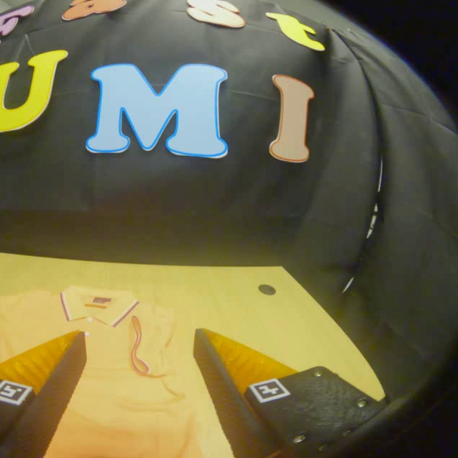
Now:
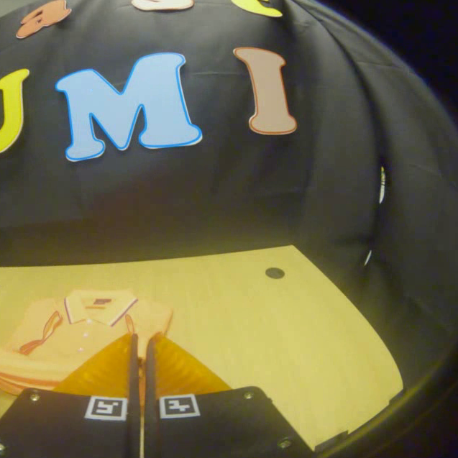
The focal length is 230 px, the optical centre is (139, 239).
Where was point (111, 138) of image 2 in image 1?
[137, 136]
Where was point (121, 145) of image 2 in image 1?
[147, 145]
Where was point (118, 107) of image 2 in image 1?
[152, 107]
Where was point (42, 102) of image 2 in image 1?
[73, 87]
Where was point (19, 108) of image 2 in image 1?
[48, 88]
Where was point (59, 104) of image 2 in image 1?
[90, 92]
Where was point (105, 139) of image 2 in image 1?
[131, 137]
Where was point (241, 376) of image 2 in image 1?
hidden
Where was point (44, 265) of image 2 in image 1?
[35, 256]
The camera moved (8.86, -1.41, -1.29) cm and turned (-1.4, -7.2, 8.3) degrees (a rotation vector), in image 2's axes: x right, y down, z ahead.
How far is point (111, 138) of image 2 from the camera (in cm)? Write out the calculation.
Match in image 1: (137, 136)
Lens distortion: too large to triangulate
Depth by eye: about 51.6 cm
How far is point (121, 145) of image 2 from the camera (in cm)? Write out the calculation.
Match in image 1: (147, 145)
Lens distortion: too large to triangulate
Depth by eye: about 52.4 cm
